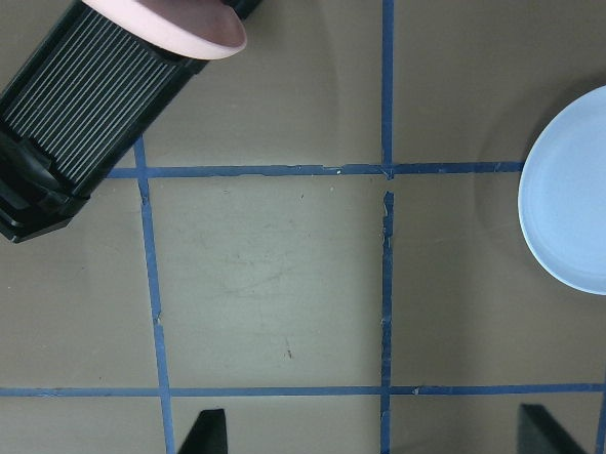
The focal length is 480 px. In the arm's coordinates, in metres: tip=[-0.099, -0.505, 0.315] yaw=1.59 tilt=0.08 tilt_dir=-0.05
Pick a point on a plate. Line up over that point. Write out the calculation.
Plate: at (600, 190)
Where the gripper would land: (346, 243)
Error right in the image: about 0.247 m
Error up in the image: about 0.047 m
Image right, in the arm's axes = (cos(yaw), sin(yaw)) = (cos(1.59), sin(1.59)) = (-0.019, 1.000)
Image up, in the arm's axes = (-sin(yaw), cos(yaw)) = (-1.000, -0.019)
Move = error right * image right + error up * image up = 0.247 * (-0.019, 1.000) + 0.047 * (-1.000, -0.019) = (-0.052, 0.246) m
Target = tip + move = (-0.099, -0.505) + (-0.052, 0.246) = (-0.151, -0.259) m
Length of the move = sqrt((-0.052)^2 + 0.246^2) = 0.251 m
Lined up before moving (within 0.02 m)? 0.251 >= 0.02, so no
